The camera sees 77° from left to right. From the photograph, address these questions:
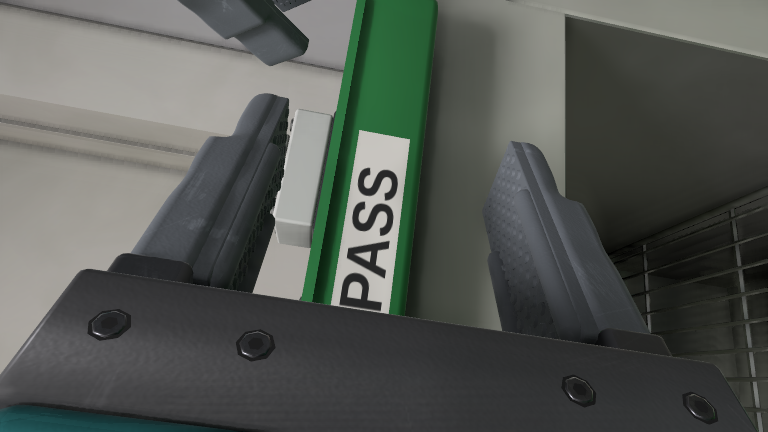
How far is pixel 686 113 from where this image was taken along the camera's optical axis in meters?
0.358

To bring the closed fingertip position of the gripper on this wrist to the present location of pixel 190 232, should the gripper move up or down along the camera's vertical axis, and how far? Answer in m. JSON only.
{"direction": "down", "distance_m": 0.021}

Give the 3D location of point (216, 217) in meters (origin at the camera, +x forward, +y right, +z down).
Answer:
(0.093, -0.032, 0.000)

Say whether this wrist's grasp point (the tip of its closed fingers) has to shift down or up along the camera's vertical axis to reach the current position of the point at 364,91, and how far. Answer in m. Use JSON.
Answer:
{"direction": "up", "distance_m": 0.037}

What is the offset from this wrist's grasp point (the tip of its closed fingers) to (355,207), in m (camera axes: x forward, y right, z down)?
(0.041, -0.014, 0.015)

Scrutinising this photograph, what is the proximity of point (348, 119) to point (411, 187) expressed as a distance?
4.0 cm

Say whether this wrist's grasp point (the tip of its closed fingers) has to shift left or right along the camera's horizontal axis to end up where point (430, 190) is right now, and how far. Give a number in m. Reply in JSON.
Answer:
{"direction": "right", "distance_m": 0.020}

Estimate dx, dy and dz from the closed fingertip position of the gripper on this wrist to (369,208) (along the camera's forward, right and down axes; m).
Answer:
(0.041, -0.009, 0.015)

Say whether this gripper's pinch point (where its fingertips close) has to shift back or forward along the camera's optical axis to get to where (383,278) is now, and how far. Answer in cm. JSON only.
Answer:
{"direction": "forward", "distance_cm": 3.3}

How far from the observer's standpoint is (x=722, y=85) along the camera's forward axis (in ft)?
1.065

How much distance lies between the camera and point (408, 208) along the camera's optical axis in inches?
7.75

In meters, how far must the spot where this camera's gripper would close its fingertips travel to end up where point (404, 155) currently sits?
0.052

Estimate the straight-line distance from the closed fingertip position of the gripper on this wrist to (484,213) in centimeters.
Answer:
3.5

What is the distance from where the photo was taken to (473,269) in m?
0.225

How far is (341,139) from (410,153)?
0.030 m

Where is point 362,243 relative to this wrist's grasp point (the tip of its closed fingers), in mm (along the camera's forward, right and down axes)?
(36, -11, 29)

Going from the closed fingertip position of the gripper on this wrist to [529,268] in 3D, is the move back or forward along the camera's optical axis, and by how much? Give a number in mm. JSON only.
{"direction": "back", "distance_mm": 36}

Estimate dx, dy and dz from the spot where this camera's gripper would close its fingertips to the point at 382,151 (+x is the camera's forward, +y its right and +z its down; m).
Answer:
(0.050, -0.003, -0.009)

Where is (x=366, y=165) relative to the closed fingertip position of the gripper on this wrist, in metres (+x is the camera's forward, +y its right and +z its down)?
(0.047, -0.010, -0.003)

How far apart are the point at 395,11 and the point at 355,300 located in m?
0.138
